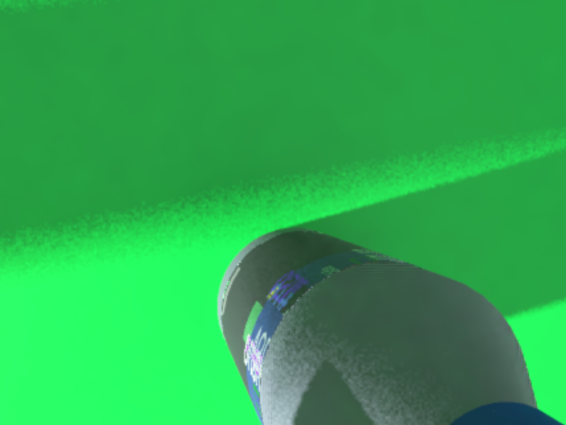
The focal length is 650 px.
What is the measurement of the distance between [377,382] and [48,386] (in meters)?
0.165

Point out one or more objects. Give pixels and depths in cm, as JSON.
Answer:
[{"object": "bottle", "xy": [393, 382], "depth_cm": 11.9}]

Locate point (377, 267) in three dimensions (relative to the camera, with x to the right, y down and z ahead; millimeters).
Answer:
(22, 13, 152)

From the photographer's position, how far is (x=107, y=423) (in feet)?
0.821

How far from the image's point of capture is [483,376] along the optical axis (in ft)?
0.383

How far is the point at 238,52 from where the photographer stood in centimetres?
25.1

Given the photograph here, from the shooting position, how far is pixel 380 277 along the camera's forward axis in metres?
0.141

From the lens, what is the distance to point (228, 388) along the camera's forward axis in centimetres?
25.9

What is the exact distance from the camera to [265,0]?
25.2 cm

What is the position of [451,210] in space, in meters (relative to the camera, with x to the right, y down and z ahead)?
(0.071, -0.001, 0.273)

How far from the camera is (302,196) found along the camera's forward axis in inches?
10.23

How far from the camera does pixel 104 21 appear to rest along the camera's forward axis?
9.49 inches
